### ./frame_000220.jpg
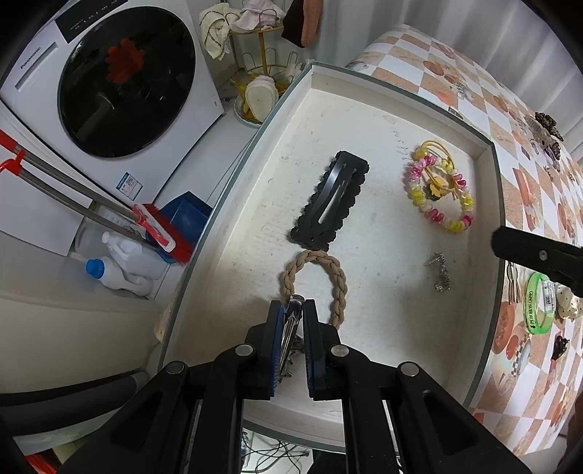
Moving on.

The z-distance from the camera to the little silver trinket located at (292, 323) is 5.4 inches.
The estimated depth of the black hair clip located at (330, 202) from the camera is 6.2 inches.
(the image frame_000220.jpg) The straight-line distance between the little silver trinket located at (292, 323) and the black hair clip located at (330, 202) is 3.4 inches.
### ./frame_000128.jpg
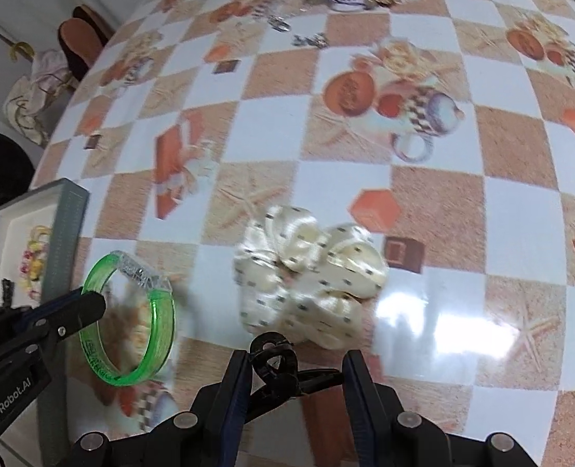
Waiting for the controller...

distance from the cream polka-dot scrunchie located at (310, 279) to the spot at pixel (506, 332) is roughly 4.9 inches
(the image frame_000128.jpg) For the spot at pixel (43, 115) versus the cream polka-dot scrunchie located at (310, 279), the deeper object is the spot at pixel (43, 115).
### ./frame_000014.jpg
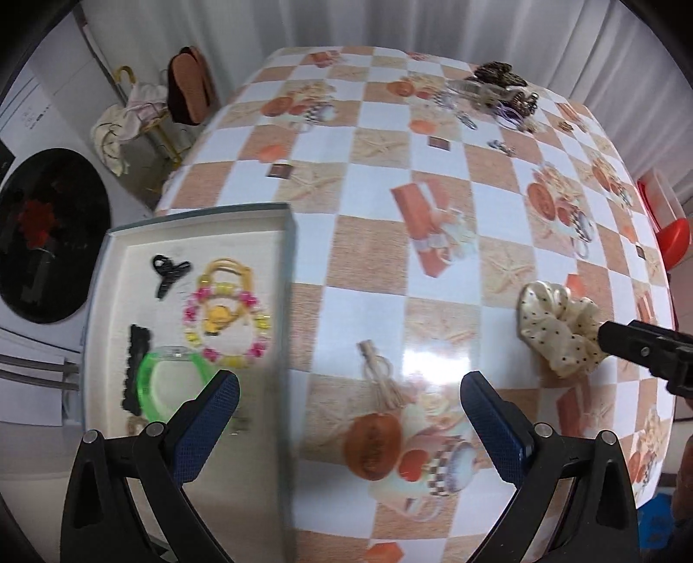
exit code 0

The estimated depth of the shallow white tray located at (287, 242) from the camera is 7.5 inches.
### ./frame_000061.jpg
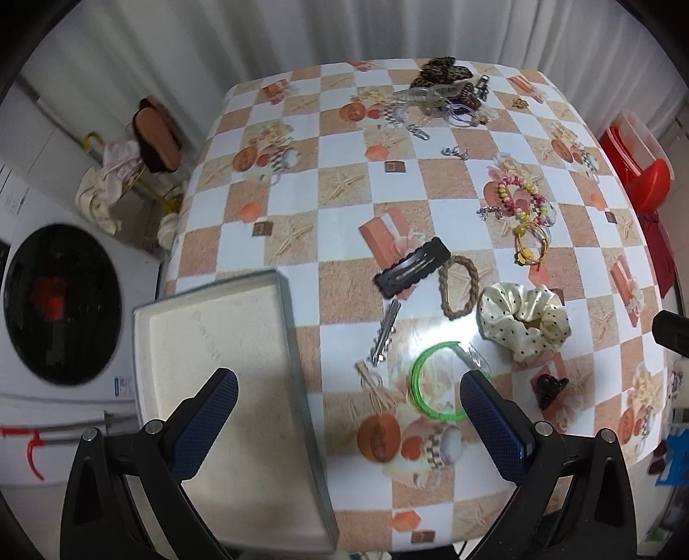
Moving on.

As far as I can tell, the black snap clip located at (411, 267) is 10.4 inches from the camera.
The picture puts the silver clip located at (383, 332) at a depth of 10.0 inches.
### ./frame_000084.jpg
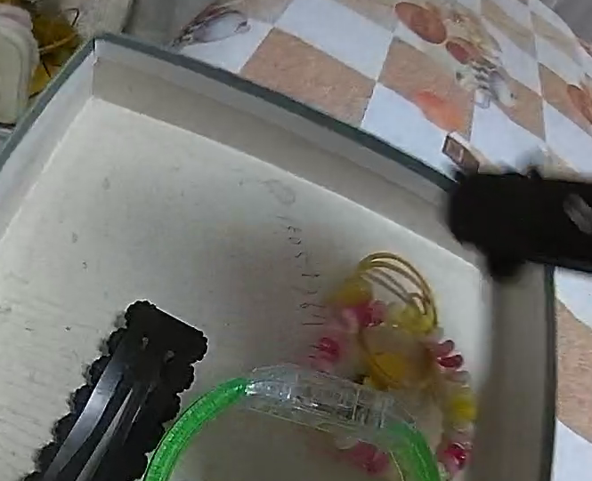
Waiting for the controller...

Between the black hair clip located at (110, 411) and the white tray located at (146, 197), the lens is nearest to the black hair clip.
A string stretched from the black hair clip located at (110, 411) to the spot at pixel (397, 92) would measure 9.5 inches.
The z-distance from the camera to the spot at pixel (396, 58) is 13.2 inches.
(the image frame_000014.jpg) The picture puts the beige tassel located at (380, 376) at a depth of 7.4 inches.
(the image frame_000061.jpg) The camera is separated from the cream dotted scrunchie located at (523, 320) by 8.8 inches.
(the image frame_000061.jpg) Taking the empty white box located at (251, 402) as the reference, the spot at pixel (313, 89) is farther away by 5.1 inches.
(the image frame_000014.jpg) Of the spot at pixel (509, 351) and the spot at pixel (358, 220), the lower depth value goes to the spot at pixel (509, 351).
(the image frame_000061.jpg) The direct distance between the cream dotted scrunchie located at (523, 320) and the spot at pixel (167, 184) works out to 50.6 inches.
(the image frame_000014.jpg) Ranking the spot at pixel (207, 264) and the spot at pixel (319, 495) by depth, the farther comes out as the spot at pixel (207, 264).
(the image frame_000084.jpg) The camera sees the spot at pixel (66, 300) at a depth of 6.7 inches.
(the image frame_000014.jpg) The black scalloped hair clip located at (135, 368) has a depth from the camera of 6.9 inches.
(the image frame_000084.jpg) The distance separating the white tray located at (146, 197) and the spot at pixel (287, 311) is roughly 2.7 inches.
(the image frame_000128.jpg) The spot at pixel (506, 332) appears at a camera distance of 5.9 inches.
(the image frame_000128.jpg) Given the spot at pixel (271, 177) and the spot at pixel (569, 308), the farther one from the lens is the spot at pixel (271, 177).
